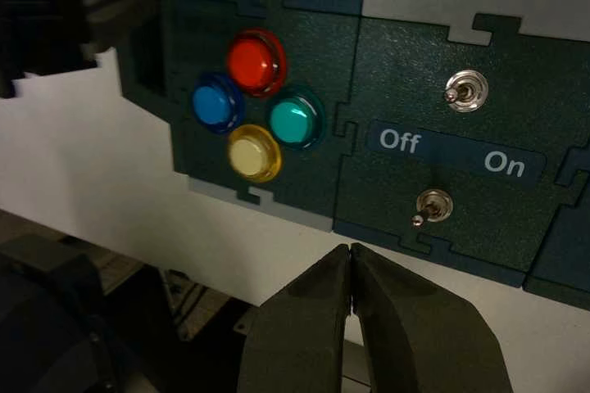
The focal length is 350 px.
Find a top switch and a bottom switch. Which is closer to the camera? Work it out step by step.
Top switch: pixel (465, 89), depth ≈ 14.4 cm
Bottom switch: pixel (431, 207), depth ≈ 16.7 cm
Depths: 14.4 < 16.7
Closer: top switch
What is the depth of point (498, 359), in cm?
6.9
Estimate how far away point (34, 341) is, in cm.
26.5
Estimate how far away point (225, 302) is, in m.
0.567
